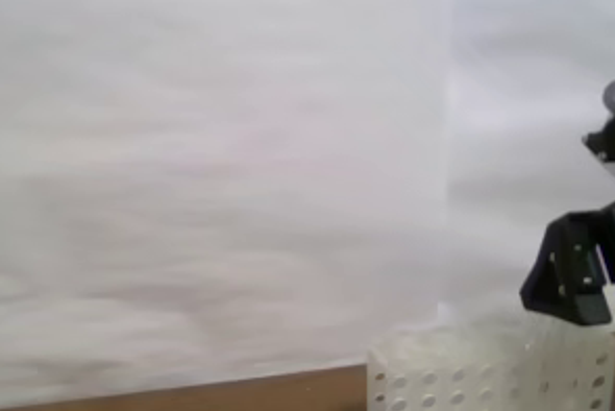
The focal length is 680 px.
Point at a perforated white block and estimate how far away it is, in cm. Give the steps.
Position in the image: (495, 391)
Edges: (367, 408), (613, 374)
Apparent span = sqrt((613 - 367)^2 + (408 - 374)^2) = 248 px
Actual span ≈ 18.9 cm
Distance = focal length * actual span / apparent span = 680 * 18.9 / 248 = 51.8 cm
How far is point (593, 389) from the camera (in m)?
0.515
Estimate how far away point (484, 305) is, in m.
0.686
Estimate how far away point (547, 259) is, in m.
0.429
